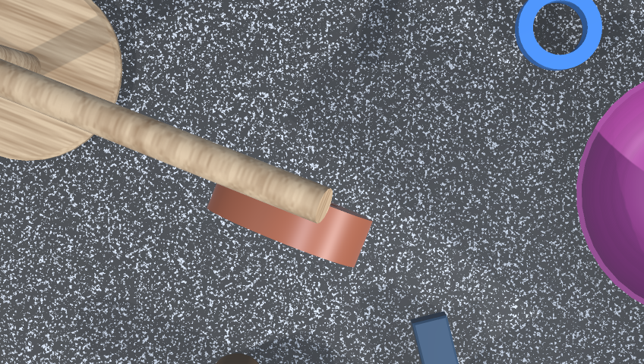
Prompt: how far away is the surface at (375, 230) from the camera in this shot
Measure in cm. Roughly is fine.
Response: 101

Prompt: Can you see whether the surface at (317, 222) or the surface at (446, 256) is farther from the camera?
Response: surface at (446, 256)

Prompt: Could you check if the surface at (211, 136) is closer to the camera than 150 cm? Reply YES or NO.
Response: YES

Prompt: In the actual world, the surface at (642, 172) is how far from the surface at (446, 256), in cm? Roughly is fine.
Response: 13

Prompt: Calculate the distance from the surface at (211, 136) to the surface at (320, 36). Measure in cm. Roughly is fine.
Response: 9

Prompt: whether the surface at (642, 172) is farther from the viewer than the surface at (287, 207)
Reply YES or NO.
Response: YES

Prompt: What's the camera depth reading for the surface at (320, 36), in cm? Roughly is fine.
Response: 101

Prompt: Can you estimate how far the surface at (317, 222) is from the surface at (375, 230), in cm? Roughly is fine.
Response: 41

